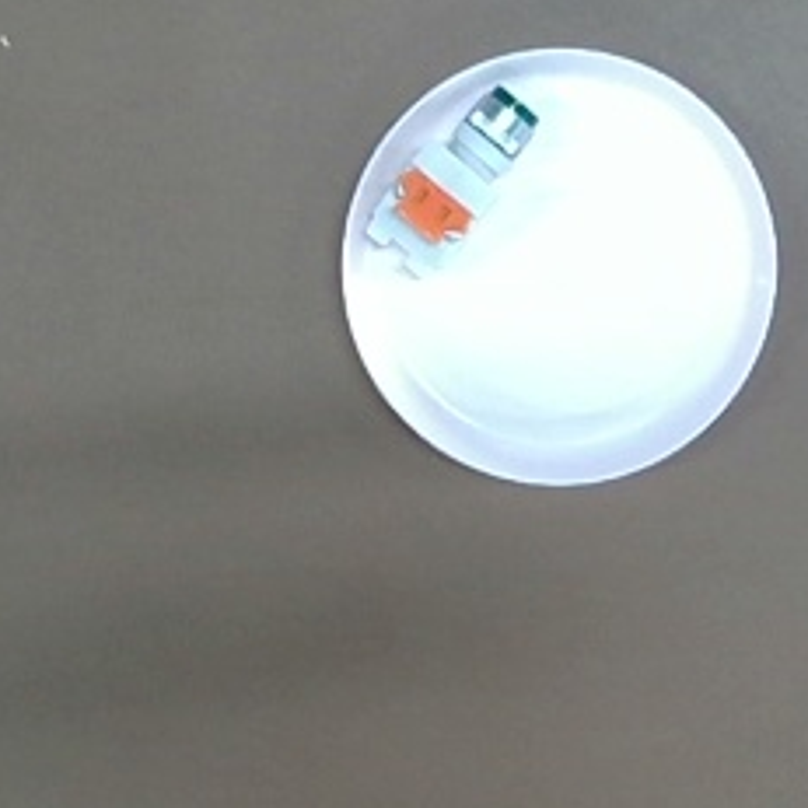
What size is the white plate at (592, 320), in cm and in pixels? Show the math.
Actual span ≈ 18.5 cm
Opposite edges: (559, 50), (559, 484)
Span in the image = 484 - 50 = 434 px
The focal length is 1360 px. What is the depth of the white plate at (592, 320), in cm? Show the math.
Distance = focal length * actual span / span in the image = 1360 * 18.5 / 434 = 58.0 cm
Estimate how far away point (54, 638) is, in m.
0.61
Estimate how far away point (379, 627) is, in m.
0.61
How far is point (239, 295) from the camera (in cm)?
59.3
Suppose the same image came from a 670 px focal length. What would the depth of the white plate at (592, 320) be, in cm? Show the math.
Distance = focal length * actual span / span in the image = 670 * 18.5 / 434 = 28.6 cm
